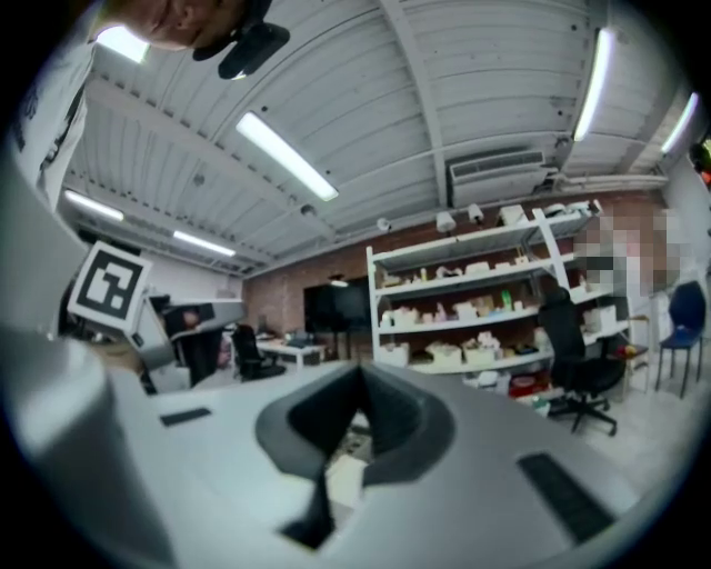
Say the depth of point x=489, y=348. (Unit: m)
1.158 m
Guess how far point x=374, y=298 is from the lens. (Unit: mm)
1795 mm
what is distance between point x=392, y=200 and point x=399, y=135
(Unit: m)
1.058 m
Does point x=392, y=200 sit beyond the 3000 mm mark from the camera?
no
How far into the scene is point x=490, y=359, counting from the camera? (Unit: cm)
113.9 cm
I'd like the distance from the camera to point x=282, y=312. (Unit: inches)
132.8 in
